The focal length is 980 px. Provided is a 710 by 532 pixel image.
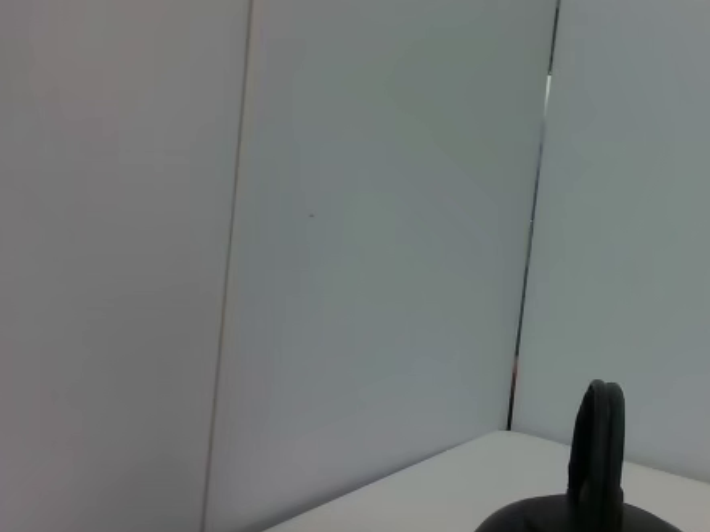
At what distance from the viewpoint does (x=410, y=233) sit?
0.787 m

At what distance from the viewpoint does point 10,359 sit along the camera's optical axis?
19.70 inches

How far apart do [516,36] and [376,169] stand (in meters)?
0.243

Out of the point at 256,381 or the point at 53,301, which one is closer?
the point at 53,301

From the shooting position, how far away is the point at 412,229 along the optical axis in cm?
78.8

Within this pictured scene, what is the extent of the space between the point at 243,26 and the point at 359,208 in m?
0.179

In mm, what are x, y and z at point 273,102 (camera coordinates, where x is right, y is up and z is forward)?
(-52, 106, 627)

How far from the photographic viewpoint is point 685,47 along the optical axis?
873 millimetres

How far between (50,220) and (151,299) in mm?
86

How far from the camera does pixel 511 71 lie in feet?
2.900

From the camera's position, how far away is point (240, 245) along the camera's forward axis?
623 millimetres

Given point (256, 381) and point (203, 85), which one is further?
point (256, 381)

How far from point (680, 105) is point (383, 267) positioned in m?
0.331

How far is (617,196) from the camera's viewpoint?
0.916 meters

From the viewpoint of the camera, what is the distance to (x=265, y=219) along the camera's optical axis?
2.093ft

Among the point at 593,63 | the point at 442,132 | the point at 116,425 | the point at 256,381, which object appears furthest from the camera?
the point at 593,63

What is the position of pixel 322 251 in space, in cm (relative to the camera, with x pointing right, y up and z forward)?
(-2.3, 1.0, 69.4)

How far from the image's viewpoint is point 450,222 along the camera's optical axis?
0.835 m

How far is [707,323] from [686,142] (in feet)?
0.539

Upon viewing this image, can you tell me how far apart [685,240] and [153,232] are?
0.522 metres

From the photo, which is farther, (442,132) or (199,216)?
(442,132)

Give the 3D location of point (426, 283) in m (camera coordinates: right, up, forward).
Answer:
(0.060, -0.015, 0.817)

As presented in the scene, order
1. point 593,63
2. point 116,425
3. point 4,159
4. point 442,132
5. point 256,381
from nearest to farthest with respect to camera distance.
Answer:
point 4,159 < point 116,425 < point 256,381 < point 442,132 < point 593,63
